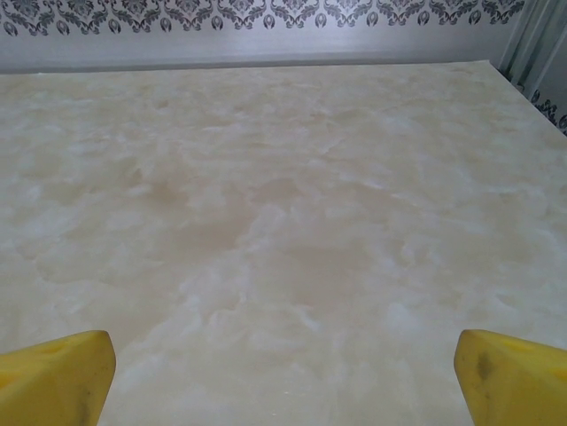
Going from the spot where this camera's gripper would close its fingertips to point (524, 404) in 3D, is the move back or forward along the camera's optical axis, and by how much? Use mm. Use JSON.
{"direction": "back", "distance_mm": 24}

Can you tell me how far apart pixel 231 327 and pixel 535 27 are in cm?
46.1

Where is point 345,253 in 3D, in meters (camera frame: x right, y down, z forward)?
(0.039, 0.023, 0.220)

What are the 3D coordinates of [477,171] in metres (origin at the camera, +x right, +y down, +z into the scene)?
(0.153, -0.036, 0.275)

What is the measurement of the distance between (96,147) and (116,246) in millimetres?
123

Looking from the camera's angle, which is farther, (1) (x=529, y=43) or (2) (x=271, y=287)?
(1) (x=529, y=43)

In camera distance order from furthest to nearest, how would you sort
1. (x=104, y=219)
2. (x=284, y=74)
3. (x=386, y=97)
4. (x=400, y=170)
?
(x=284, y=74), (x=386, y=97), (x=400, y=170), (x=104, y=219)

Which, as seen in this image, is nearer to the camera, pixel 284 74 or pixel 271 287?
pixel 271 287

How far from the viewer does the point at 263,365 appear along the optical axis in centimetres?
17.2

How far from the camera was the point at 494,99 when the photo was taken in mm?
354

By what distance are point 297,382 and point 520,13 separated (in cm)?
46.6

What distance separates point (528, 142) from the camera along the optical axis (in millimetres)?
301

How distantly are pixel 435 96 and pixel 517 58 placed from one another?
0.487 feet

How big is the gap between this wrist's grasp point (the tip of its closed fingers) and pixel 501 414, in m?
0.051

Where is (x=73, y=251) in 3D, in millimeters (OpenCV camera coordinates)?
(-135, 22, 223)

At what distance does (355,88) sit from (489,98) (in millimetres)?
137

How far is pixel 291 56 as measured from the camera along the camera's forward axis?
0.424 meters

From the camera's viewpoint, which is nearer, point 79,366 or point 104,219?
point 79,366

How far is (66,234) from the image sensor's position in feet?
0.766

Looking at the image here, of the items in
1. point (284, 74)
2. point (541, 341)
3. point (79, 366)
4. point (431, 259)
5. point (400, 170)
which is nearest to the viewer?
point (79, 366)

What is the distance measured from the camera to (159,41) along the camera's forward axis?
1.335 ft

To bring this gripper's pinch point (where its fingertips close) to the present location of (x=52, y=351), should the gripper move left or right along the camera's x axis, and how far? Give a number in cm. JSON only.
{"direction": "left", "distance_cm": 5.3}

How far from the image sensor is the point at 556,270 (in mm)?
209

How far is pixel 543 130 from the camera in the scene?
0.313 metres

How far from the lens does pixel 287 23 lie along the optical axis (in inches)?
15.63

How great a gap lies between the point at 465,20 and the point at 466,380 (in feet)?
1.442

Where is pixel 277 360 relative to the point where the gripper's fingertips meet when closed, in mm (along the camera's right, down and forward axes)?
(-4, 37, 80)
